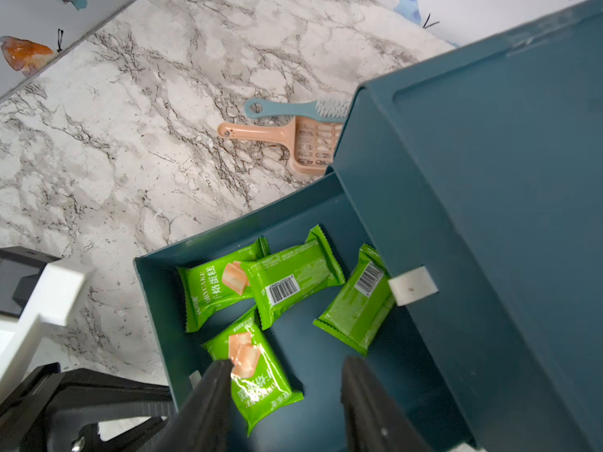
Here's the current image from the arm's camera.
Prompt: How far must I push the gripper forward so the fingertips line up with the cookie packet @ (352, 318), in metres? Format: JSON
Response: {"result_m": 0.103}

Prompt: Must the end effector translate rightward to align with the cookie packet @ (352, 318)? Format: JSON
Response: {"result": true}

